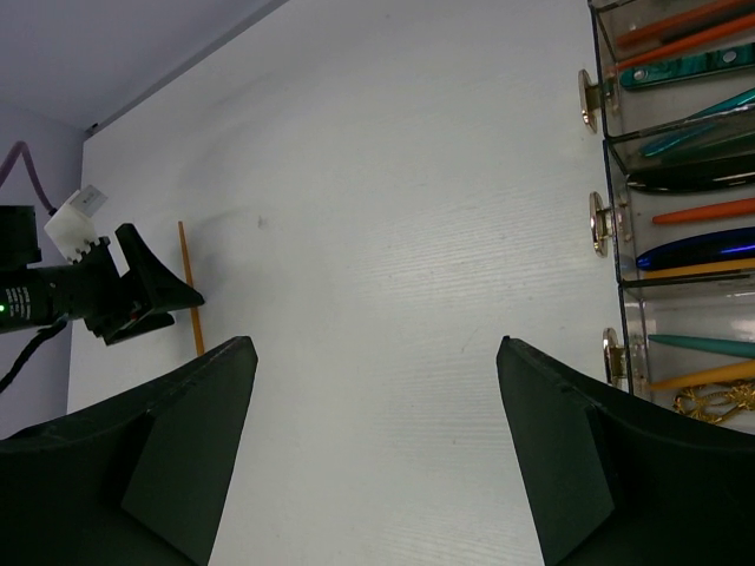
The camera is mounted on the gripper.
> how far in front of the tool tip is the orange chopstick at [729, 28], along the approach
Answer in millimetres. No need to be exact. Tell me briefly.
Approximately 206 mm.
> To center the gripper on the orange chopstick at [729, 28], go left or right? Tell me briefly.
Right, I think.
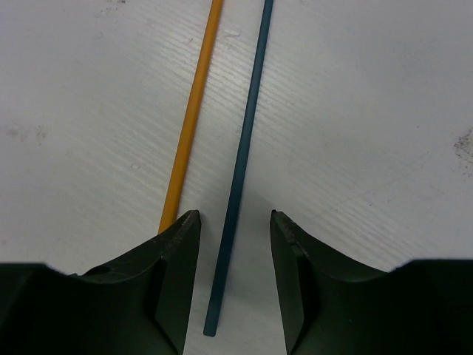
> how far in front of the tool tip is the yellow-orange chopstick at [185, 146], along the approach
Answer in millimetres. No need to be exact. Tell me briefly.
Approximately 26 mm.
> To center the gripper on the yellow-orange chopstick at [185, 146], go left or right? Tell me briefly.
Left, I think.
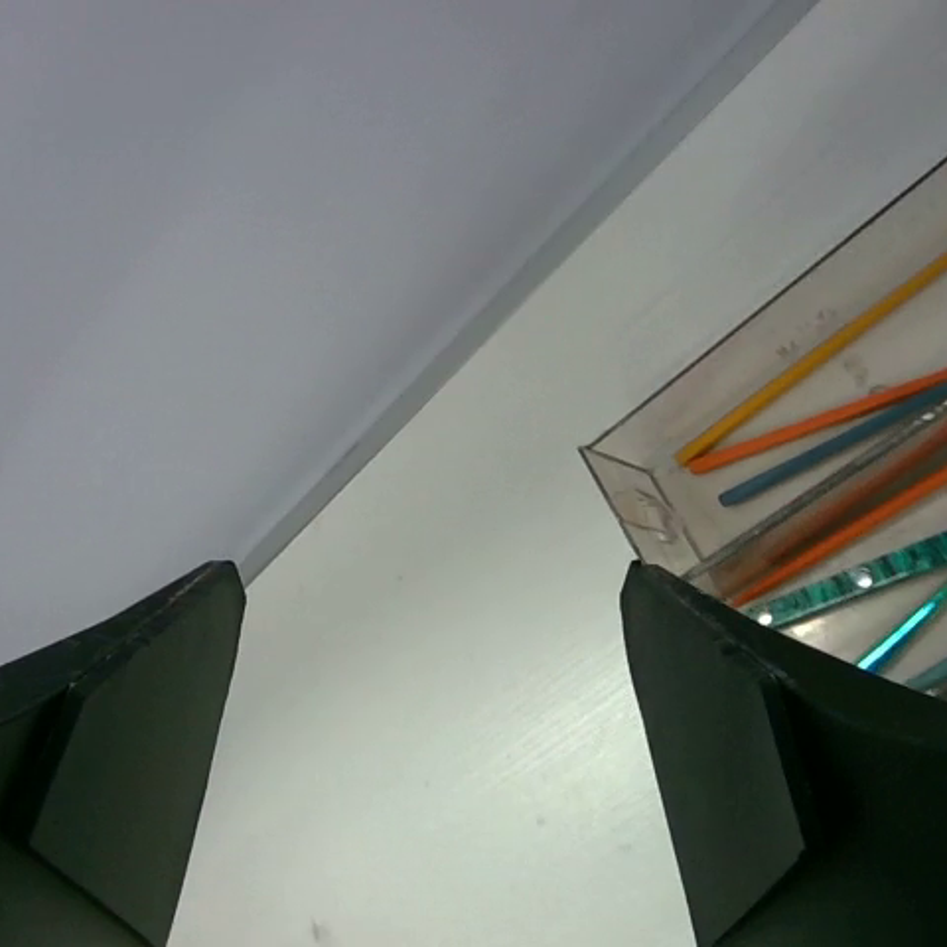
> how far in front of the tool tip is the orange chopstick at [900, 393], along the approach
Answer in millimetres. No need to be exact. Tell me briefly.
Approximately 165 mm.
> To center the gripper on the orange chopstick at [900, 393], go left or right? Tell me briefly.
Right, I think.
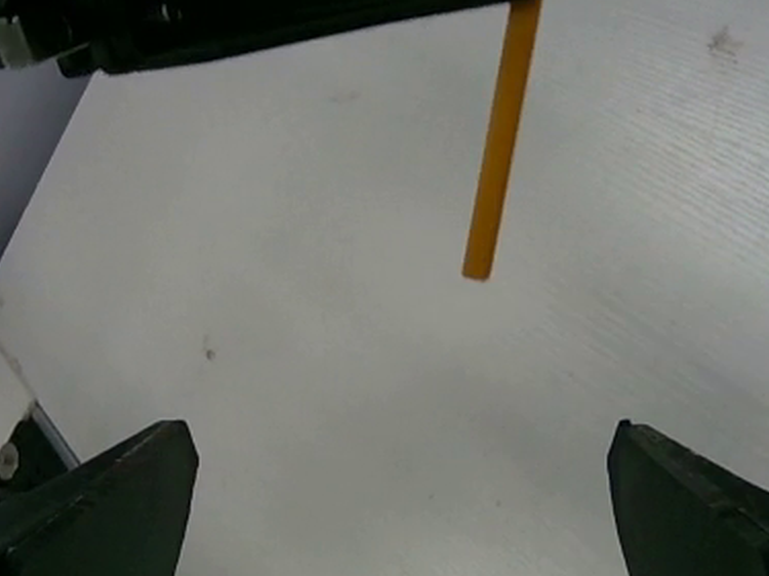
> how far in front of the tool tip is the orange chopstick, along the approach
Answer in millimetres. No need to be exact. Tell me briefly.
Approximately 65 mm.
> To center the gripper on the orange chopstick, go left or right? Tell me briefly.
Right, I think.
